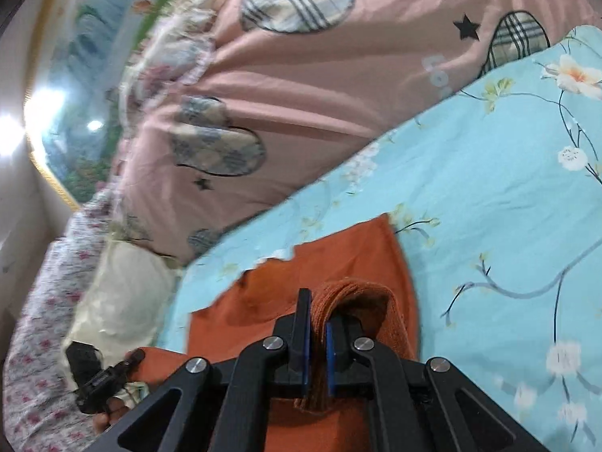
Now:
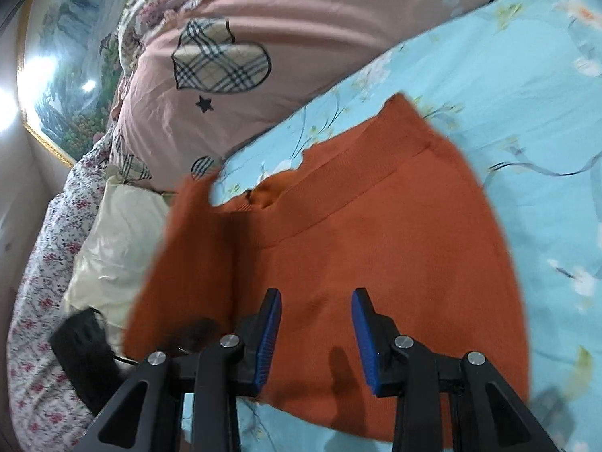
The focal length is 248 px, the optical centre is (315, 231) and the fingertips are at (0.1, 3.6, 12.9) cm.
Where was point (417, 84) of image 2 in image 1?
[402, 184]
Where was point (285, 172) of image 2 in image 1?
[278, 262]
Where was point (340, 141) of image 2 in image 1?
[328, 243]
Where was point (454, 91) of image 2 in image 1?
[435, 199]
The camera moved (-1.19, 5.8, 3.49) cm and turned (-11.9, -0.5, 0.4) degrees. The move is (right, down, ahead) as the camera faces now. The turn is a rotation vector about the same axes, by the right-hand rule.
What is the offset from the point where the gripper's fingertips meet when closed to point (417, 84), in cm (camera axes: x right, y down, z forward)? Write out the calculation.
Same point in image 1: (402, 184)
Lens distortion: too large to triangulate
Depth ≈ 23.6 cm
Right of the camera ≈ 12.0 cm
Down from the camera ≈ -17.3 cm
Offset = (right, down, depth) - fingertips = (12.0, -17.3, 23.6) - (0.1, 3.6, 12.9) = (11.9, -20.9, 10.7) cm
If I closed now, would that point be between the fingertips? no
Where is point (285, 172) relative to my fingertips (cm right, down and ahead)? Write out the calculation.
Same point in image 1: (278, 262)
Lens distortion: too large to triangulate
Depth ≈ 33.6 cm
Right of the camera ≈ -4.1 cm
Down from the camera ≈ -8.2 cm
Offset = (right, down, depth) - fingertips = (-4.1, -8.2, 33.6) - (0.1, 3.6, 12.9) = (-4.2, -11.8, 20.7) cm
If I closed now, would that point be between the fingertips? no
